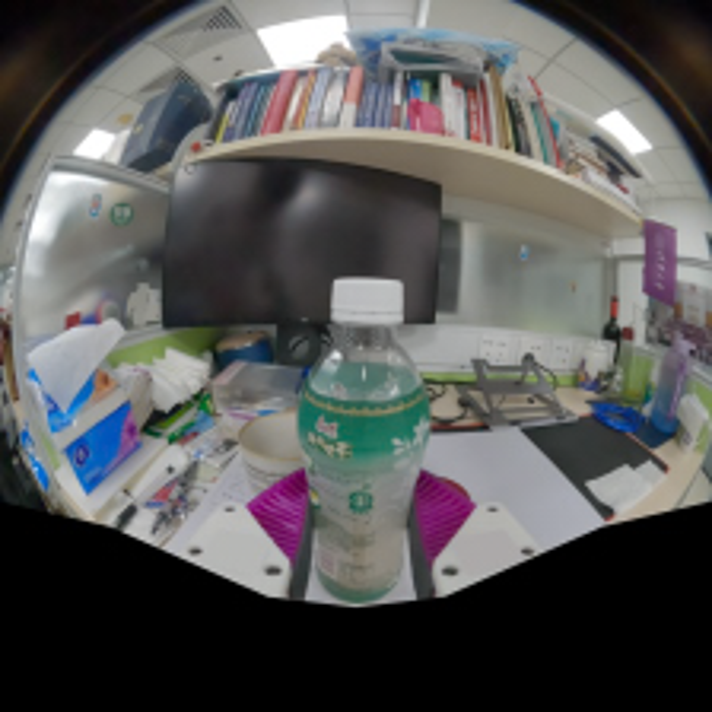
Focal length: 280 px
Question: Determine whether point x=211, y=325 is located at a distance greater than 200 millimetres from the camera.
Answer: yes

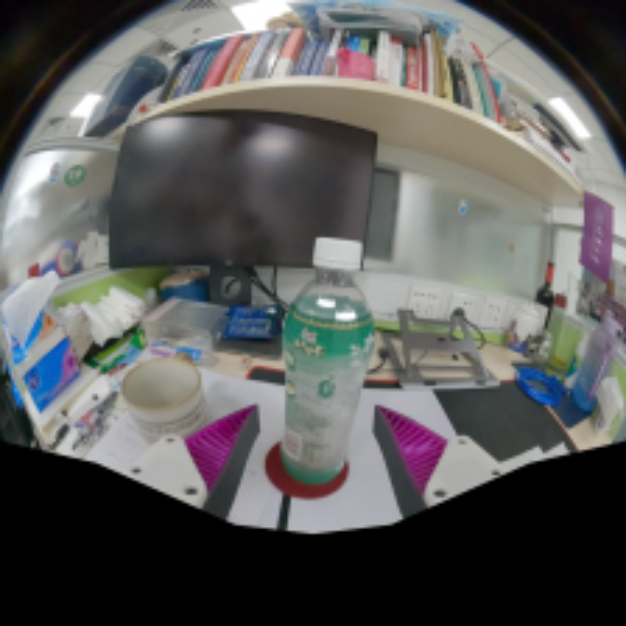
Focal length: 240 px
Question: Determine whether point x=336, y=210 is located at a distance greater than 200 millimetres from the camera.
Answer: yes

